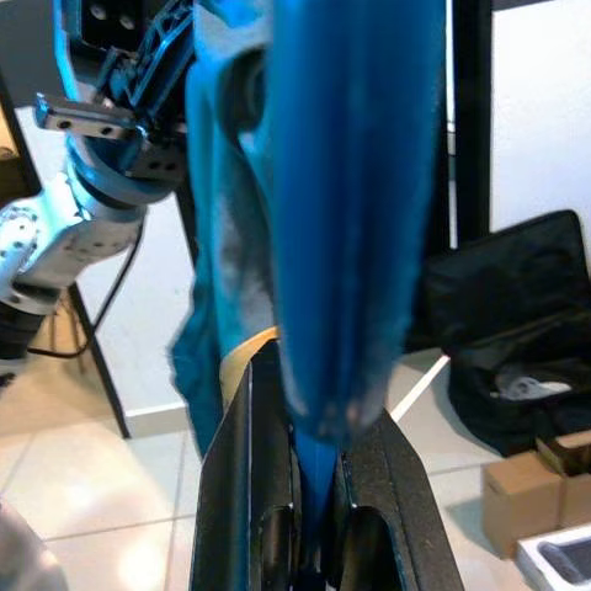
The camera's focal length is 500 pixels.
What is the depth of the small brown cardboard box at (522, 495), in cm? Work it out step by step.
Real span ≈ 15.6 cm
Edge pixels: (522, 453), (522, 537)
Span in the image = 537 − 453 = 84 px
Distance from the camera = focal length × real span ÷ span in the image = 500 × 15.6 ÷ 84 = 92.9 cm
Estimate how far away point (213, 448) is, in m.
0.083
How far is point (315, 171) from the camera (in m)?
0.061
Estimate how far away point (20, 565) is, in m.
0.745
